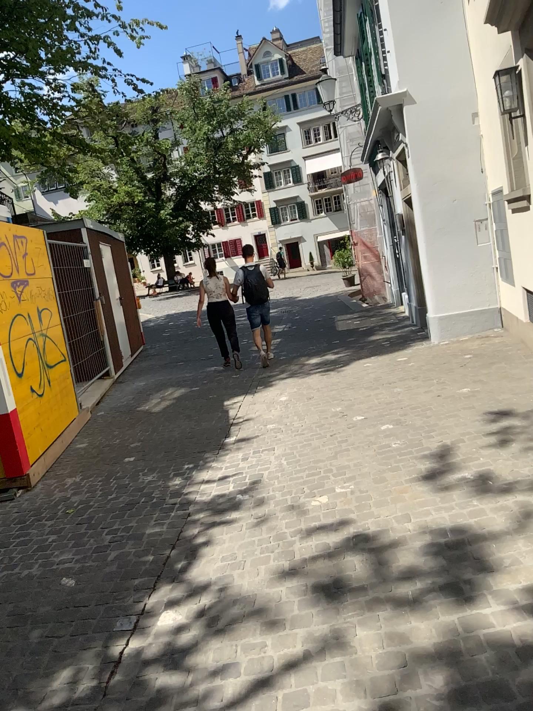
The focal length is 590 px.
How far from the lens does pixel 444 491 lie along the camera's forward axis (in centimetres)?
311

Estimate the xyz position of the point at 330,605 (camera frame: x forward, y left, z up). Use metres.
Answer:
(2.38, -0.25, -1.01)

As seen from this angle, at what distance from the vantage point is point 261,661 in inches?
84.8

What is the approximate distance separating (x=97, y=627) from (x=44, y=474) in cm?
249

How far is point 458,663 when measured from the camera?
6.23 ft

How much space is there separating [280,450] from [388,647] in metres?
2.48

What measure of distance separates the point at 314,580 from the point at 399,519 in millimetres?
595

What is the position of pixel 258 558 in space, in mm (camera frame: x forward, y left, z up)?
(2910, 46, -1004)

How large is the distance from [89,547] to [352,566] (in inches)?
64.2

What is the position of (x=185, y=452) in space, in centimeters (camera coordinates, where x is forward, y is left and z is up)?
(491, 67, -82)

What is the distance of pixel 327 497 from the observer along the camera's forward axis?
343 centimetres

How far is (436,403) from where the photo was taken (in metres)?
4.61

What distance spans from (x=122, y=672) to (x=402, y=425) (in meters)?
2.64

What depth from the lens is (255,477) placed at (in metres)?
4.05

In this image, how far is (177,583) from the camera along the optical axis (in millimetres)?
2855

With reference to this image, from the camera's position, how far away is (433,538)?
2.67 m

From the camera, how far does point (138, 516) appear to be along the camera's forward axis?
375 cm
